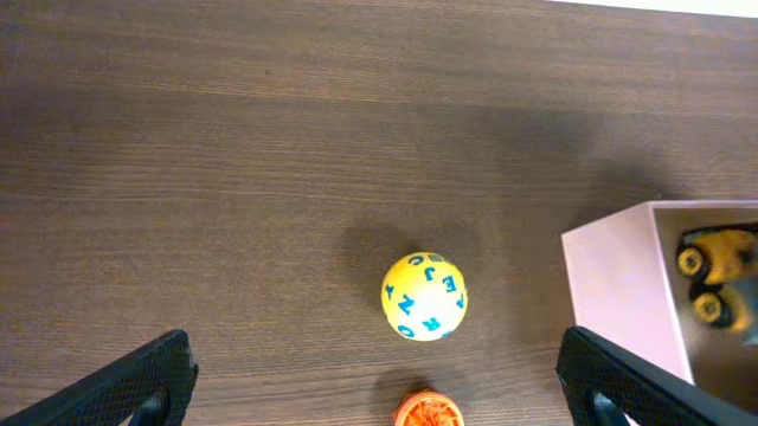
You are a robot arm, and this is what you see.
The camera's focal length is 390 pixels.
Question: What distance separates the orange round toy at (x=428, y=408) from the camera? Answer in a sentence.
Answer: The camera is separated from the orange round toy at (x=428, y=408) by 11.4 in.

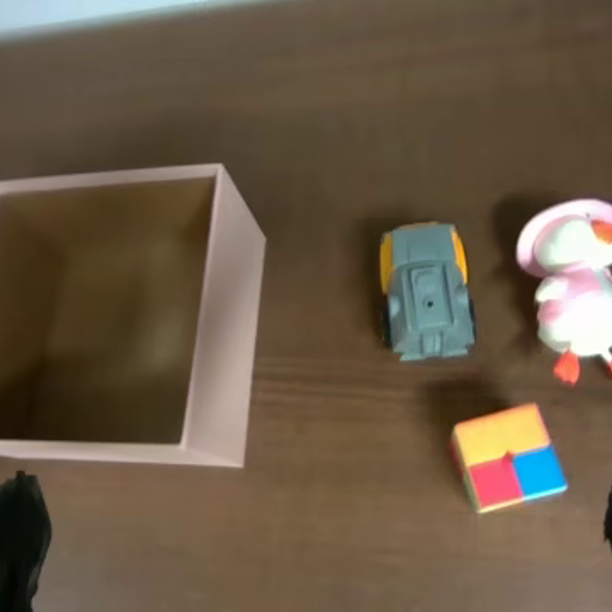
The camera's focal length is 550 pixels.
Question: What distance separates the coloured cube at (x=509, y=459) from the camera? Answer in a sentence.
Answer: The camera is separated from the coloured cube at (x=509, y=459) by 12.4 in.

